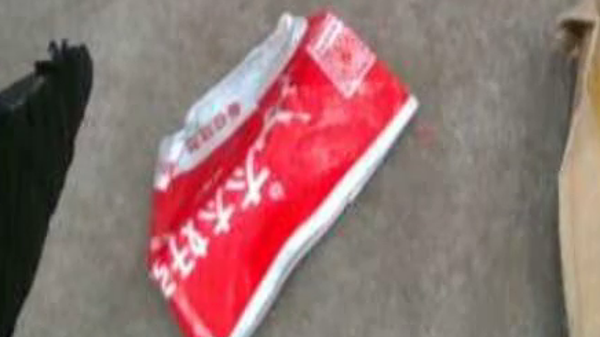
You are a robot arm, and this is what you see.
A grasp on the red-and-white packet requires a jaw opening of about 84 mm.
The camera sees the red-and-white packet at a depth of 366 mm.
